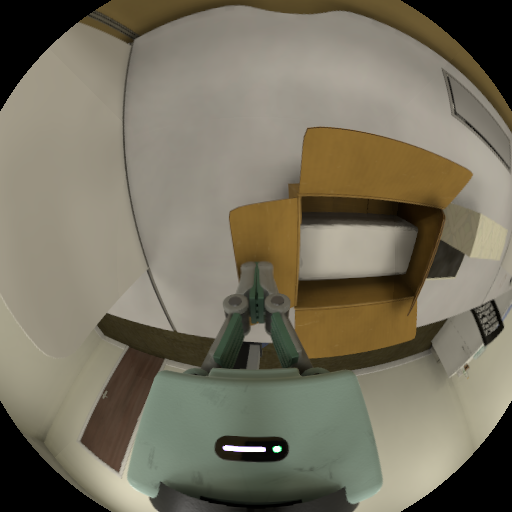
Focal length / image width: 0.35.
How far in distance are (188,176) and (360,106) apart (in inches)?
10.97

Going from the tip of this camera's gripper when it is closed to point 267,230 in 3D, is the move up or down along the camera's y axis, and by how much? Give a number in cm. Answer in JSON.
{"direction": "up", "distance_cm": 4.2}

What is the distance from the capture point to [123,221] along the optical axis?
246mm

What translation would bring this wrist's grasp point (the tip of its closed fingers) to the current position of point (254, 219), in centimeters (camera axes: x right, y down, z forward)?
(-0.2, -4.9, -0.4)

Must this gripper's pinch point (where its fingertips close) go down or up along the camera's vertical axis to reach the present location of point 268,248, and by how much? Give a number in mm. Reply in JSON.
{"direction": "up", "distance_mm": 28}

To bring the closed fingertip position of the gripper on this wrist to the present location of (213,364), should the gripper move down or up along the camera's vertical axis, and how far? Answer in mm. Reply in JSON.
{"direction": "down", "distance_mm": 29}

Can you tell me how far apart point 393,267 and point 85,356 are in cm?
390.1

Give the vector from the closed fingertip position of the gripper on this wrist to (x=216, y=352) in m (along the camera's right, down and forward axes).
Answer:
(-0.019, 0.021, -0.065)

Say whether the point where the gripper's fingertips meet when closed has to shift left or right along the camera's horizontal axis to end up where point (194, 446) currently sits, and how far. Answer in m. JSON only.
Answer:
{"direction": "left", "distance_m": 0.017}

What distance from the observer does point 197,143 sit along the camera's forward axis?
0.210m

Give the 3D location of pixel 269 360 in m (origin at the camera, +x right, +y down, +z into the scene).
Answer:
(0.151, 1.170, 1.744)

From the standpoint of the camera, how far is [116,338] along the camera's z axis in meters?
2.166

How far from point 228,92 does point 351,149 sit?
204 mm

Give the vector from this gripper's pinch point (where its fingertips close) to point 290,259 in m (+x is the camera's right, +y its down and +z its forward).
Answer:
(0.031, -0.018, 0.029)

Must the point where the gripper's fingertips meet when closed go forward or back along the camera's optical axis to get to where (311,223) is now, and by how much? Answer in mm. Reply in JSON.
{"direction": "forward", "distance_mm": 54}

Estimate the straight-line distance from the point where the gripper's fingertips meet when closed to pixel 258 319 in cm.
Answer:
3.1

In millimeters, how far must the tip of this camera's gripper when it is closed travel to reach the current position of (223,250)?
165

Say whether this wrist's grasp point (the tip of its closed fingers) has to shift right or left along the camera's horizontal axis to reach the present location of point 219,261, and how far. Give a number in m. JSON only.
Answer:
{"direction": "left", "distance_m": 0.063}

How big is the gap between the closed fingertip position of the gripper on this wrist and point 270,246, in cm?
3.4

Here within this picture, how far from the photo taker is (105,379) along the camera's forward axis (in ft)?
5.003
